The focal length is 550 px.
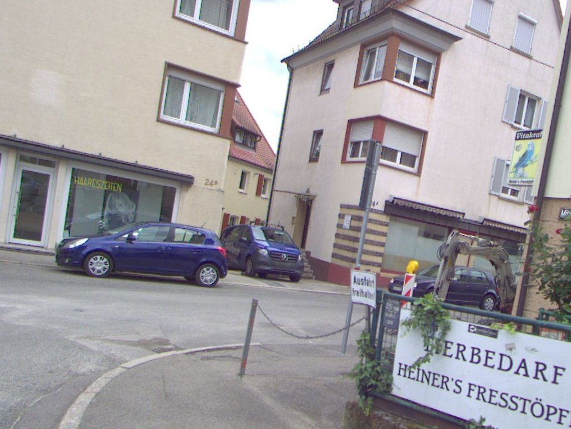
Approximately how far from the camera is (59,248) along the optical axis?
13880mm

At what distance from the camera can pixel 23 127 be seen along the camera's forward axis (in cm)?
1603

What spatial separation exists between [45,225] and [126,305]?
7.31 metres

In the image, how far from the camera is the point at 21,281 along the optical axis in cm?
1150

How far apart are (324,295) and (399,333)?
1356 centimetres

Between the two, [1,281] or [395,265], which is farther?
[395,265]

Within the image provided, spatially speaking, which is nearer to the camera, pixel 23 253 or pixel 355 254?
pixel 23 253

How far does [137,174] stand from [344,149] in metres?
8.46

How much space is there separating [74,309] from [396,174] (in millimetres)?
13592

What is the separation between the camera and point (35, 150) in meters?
15.9

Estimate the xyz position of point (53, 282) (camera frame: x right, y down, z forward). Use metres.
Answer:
(-4.62, 1.36, 11.97)

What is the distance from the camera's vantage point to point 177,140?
57.5 feet

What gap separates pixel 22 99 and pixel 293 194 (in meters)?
10.5

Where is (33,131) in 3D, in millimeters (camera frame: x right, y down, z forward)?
(-6553, -2042, 16124)

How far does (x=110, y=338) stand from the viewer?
8.21 meters

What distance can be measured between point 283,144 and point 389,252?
9603 mm

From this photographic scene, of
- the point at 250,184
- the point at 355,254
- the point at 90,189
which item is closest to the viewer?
the point at 90,189

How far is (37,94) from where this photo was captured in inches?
635

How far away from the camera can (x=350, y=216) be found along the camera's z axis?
2096cm

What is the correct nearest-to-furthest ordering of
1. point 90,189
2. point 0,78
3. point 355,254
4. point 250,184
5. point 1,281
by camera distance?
point 1,281 < point 0,78 < point 90,189 < point 355,254 < point 250,184

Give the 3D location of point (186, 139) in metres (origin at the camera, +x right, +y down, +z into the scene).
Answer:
(-2.90, -2.14, 17.62)

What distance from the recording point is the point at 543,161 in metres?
8.34

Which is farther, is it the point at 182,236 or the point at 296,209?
the point at 296,209
